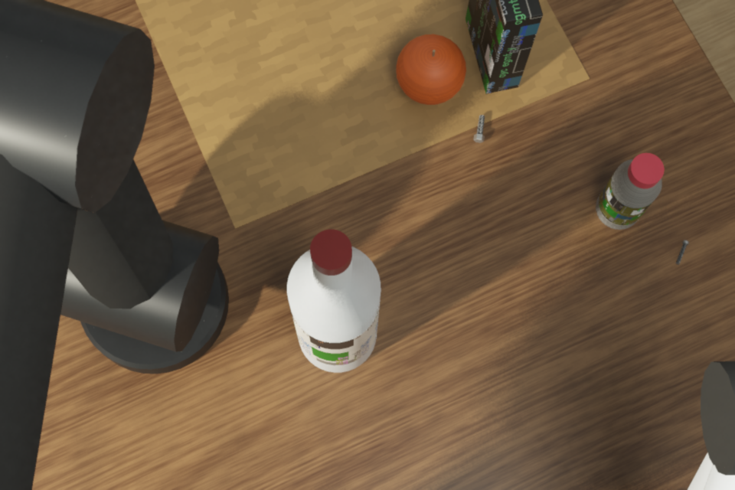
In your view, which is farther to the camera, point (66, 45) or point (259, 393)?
point (259, 393)

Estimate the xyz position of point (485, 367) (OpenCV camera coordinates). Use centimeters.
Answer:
(11.4, 11.8, 106.9)

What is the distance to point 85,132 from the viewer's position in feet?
1.905

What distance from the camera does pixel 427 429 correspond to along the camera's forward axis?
1.052 meters

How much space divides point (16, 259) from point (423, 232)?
22.25 inches

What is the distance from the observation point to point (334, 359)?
39.27 inches

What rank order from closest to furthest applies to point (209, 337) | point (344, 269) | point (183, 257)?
point (344, 269)
point (183, 257)
point (209, 337)

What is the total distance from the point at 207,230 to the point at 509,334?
31.5 cm

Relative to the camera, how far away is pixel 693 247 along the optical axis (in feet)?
3.623

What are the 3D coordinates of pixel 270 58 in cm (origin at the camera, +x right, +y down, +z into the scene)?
(-10.1, -19.4, 115.5)

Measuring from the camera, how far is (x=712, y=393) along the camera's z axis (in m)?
0.692

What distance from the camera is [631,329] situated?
1.081 meters

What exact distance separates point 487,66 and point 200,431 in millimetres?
455

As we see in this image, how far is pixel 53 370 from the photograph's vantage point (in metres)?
1.064

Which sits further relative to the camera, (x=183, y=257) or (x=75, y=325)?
(x=75, y=325)

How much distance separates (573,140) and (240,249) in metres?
0.357

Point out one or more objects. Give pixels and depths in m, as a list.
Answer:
- bolt (480, 130): 1.128 m

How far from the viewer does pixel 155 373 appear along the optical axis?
1055 mm
